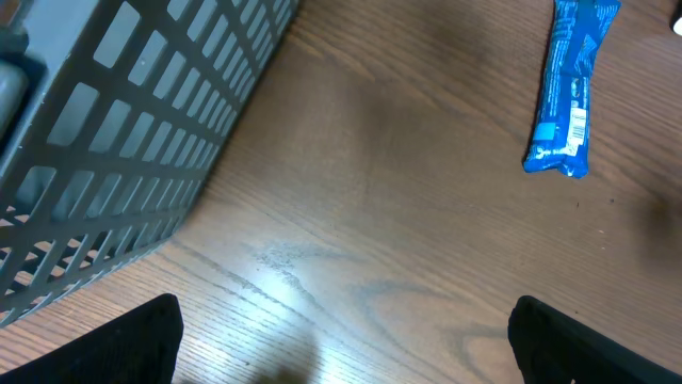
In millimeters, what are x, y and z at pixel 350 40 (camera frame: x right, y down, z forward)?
(7, -169, 381)

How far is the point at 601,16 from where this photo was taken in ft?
1.15

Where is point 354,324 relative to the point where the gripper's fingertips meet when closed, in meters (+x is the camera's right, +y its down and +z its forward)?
(0.012, 0.107, 0.274)

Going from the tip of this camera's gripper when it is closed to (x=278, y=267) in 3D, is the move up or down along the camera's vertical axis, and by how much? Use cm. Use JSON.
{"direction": "down", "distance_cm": 4.6}

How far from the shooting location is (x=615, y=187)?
376mm

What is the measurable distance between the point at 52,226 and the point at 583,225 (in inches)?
17.74

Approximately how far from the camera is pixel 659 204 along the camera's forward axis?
0.38 meters

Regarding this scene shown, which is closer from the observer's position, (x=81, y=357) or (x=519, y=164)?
(x=81, y=357)

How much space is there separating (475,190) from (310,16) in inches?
10.38

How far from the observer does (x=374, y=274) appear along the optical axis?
372mm

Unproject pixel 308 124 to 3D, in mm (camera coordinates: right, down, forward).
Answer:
(-38, -75, 377)

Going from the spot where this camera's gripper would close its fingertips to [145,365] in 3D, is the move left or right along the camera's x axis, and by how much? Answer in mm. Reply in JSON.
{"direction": "left", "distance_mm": 48}

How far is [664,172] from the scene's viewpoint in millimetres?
376

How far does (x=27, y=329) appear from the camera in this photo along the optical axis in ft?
1.20

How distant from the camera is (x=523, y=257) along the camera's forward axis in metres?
0.37

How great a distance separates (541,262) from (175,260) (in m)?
0.40

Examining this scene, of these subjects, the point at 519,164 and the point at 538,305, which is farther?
the point at 519,164

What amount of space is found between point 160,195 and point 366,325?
0.24 meters

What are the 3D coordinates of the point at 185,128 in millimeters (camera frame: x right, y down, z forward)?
(-111, -45, 242)

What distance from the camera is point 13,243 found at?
0.14m

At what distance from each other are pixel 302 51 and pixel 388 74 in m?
0.10

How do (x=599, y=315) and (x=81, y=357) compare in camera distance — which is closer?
(x=81, y=357)

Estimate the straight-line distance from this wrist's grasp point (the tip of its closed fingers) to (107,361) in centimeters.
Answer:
5.4

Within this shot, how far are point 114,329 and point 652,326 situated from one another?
0.50 m

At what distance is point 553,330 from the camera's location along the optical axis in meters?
0.08
